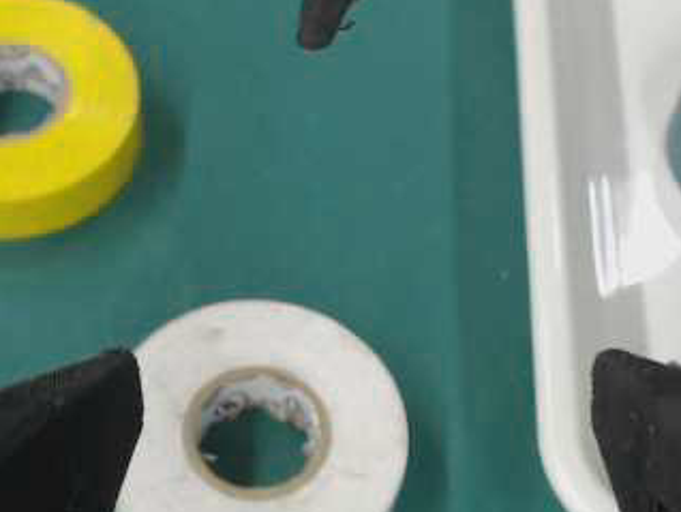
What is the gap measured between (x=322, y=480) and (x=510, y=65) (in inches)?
6.34

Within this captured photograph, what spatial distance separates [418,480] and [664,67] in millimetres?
166

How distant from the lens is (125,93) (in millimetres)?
395

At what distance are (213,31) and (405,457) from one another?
0.159m

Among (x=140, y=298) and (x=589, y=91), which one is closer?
(x=140, y=298)

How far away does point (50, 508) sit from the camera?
127 mm

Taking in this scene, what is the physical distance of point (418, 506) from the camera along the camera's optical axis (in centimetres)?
35.1

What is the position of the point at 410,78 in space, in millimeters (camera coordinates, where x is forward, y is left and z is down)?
(428, -21, -54)

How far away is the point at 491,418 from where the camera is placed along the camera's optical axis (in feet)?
1.204

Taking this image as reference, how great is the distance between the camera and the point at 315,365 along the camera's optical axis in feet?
1.158

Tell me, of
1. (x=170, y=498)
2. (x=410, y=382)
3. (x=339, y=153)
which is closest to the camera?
(x=170, y=498)

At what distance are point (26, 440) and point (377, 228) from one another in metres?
0.281

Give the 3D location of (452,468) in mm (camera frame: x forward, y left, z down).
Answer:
(358, -29, 55)

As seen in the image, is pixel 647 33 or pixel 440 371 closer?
pixel 440 371

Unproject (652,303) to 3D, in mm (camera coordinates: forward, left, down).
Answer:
(391, -88, 13)

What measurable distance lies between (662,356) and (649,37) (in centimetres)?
11.8

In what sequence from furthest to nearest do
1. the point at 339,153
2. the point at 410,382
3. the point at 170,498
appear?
1. the point at 339,153
2. the point at 410,382
3. the point at 170,498

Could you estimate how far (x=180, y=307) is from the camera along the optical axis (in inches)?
14.89

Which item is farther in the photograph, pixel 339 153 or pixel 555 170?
pixel 339 153

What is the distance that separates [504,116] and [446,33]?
0.036 meters

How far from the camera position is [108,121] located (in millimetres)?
389

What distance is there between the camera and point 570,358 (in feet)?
1.101

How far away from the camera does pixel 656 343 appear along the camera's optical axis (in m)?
0.383
